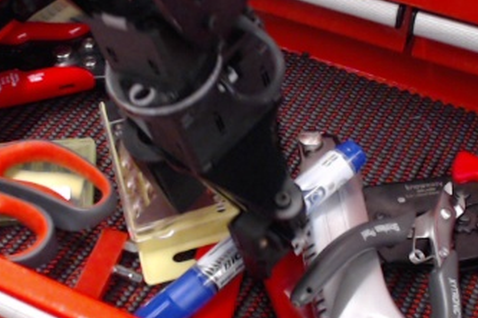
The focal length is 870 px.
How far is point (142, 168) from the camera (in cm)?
36.8
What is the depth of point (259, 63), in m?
0.301
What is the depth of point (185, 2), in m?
0.242
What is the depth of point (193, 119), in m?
0.292
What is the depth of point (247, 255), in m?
0.336
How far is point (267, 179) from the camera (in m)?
0.309
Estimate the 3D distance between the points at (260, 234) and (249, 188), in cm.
1.8
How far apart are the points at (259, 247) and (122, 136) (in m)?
0.075
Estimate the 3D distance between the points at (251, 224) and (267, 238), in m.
0.008
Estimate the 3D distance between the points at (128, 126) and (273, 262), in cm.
8.1
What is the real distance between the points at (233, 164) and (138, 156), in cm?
5.6
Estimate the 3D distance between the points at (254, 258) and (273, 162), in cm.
4.0
